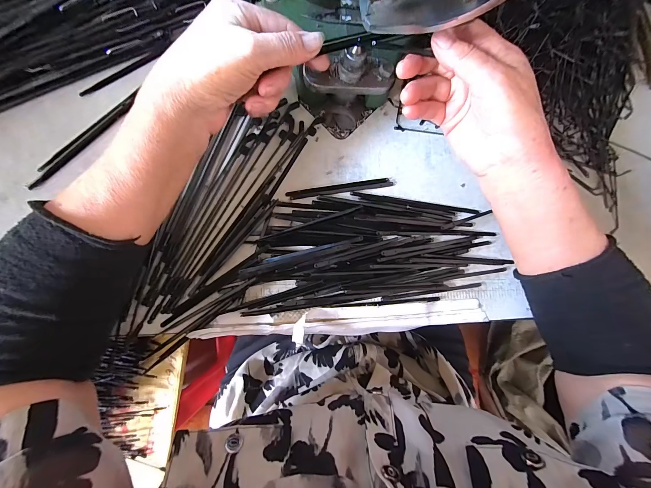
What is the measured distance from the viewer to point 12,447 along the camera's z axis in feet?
0.45

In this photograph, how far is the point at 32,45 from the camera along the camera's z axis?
0.24 meters

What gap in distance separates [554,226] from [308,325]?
8.32 inches

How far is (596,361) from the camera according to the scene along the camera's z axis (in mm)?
240

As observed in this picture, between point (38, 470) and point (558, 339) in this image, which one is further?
point (558, 339)

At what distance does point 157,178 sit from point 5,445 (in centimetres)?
15.6

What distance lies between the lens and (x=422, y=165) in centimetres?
28.2

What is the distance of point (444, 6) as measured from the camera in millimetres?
186

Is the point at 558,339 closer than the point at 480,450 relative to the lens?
No

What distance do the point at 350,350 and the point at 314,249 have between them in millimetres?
160

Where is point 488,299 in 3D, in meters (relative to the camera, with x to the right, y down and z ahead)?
(0.159, 0.054, 0.277)

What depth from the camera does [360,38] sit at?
211 mm

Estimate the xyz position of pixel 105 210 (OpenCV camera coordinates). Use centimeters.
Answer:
(-13.6, -2.1, 17.6)

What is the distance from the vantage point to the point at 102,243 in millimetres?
178

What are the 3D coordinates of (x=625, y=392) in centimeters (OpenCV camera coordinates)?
(22.5, 11.2, 21.3)

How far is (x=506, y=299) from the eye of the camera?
28.0 cm

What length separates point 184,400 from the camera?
1.946 ft

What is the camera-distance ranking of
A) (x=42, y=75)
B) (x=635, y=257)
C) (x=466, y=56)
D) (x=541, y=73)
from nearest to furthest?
1. (x=466, y=56)
2. (x=42, y=75)
3. (x=541, y=73)
4. (x=635, y=257)

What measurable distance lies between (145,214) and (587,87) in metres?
0.42

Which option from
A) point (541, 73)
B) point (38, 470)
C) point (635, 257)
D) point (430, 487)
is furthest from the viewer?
point (635, 257)

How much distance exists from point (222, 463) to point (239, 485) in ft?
0.07

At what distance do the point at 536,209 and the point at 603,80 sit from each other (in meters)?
0.20

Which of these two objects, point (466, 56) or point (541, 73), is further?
point (541, 73)
